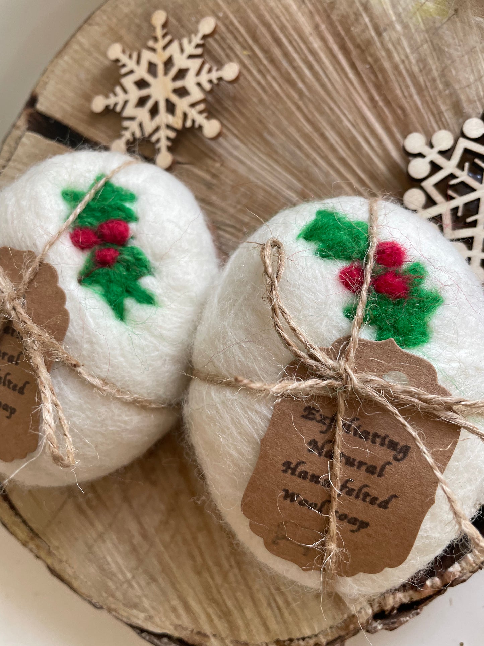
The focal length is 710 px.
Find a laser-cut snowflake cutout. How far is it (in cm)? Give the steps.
Position in the image: (163, 88)
Edge pixels: (123, 152), (208, 17)
Size in pixels = √((208 - 123)² + (152 - 17)²) = 160 px
Physical size ≈ 4.6 cm
Depth = focal length · physical size / size in pixels = 710 · 4.6 / 160 = 20.4 cm
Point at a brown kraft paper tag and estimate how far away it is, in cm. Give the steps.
Position in the image: (366, 471)
Edge pixels: (284, 558), (428, 362)
Size in pixels = √((428 - 284)² + (558 - 362)²) = 243 px
Physical size ≈ 5.0 cm
Depth = focal length · physical size / size in pixels = 710 · 5.0 / 243 = 14.6 cm
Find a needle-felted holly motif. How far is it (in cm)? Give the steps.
Position in the image: (387, 283)
Edge pixels: (316, 212), (430, 336)
Size in pixels = √((430 - 316)² + (336 - 212)²) = 168 px
Physical size ≈ 3.6 cm
Depth = focal length · physical size / size in pixels = 710 · 3.6 / 168 = 15.2 cm
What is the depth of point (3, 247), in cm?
17.1
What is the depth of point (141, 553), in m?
0.198
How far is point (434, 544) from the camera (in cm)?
15.1
